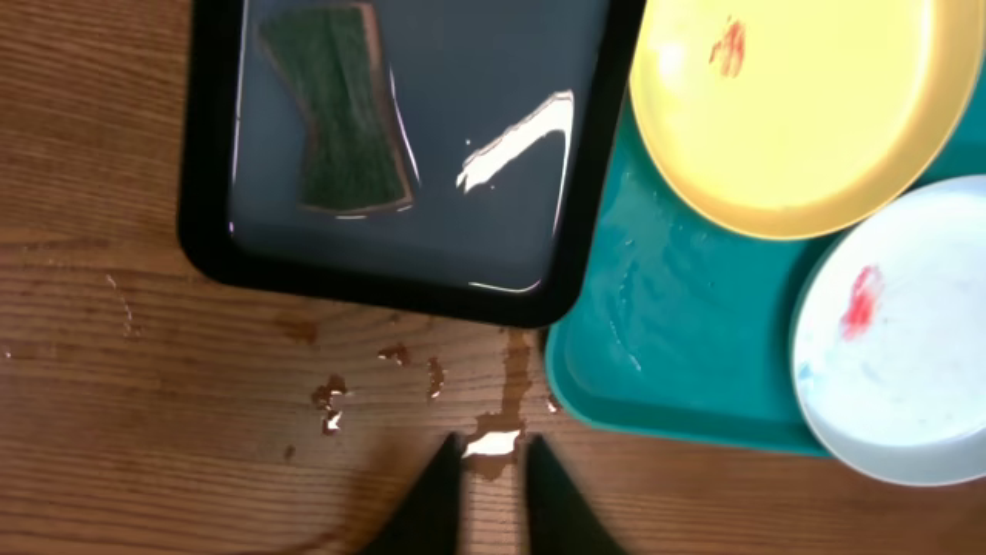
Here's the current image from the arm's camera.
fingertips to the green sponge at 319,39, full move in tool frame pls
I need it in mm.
75 millimeters to the left, 70 millimeters up and 167 millimeters forward from the fingertips.

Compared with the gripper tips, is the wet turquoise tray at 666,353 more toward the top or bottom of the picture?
The wet turquoise tray at 666,353 is closer to the top edge than the gripper tips.

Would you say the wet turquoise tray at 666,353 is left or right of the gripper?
Right, I think.

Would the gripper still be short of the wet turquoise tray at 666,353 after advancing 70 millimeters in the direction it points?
yes

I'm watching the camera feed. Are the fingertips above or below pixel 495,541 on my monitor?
In the photo, the fingertips are above pixel 495,541.

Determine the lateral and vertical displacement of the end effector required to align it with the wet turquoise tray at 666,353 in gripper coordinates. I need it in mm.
Aligning the claw with the wet turquoise tray at 666,353 in gripper coordinates takes 103 millimeters to the right and 100 millimeters down.

